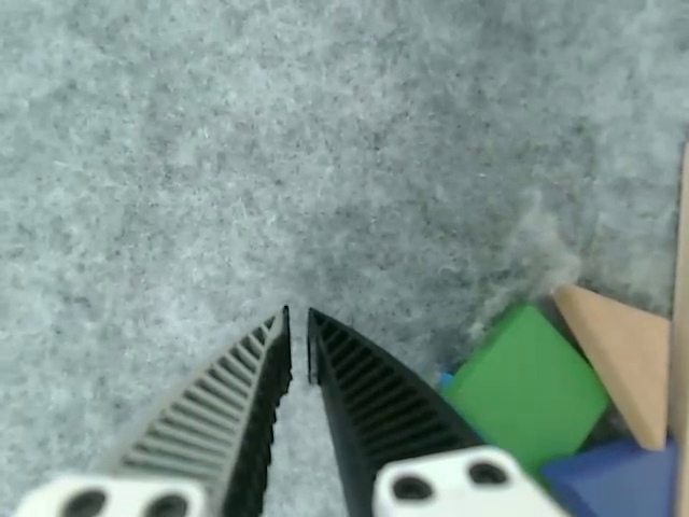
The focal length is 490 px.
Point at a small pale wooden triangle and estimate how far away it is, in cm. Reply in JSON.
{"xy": [622, 339], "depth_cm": 12.0}
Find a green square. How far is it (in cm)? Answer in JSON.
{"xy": [528, 392], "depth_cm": 12.1}
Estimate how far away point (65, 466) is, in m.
0.13
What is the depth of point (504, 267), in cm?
13.2
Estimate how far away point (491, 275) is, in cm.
13.2
